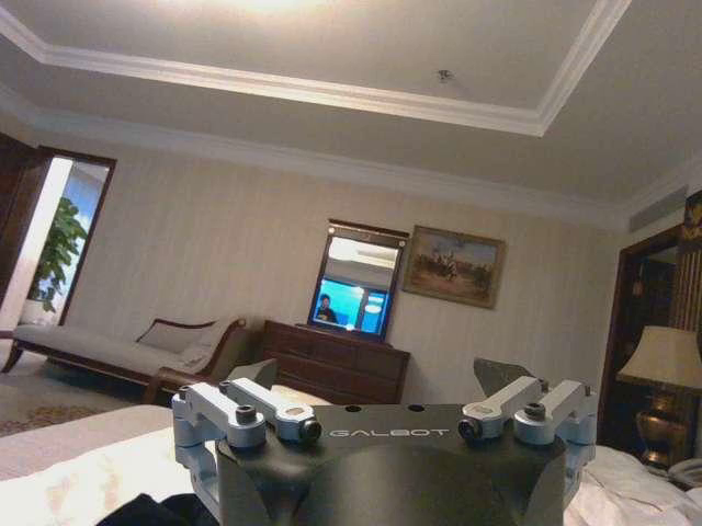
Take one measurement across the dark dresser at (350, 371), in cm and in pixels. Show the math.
Real size: about 110.3 cm
Edge pixels: (261, 351), (403, 383)
Size in the image = sqrt((403 - 261)^2 + (383 - 351)^2) = 146 px
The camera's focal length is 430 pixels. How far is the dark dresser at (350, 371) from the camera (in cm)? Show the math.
Distance from the camera = focal length * real size / size in the image = 430 * 110.3 / 146 = 324.9 cm
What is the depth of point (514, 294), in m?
3.63
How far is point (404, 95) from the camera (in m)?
2.96
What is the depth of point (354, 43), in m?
2.56
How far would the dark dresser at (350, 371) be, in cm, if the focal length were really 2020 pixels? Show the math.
Distance from the camera = focal length * real size / size in the image = 2020 * 110.3 / 146 = 1526.1 cm
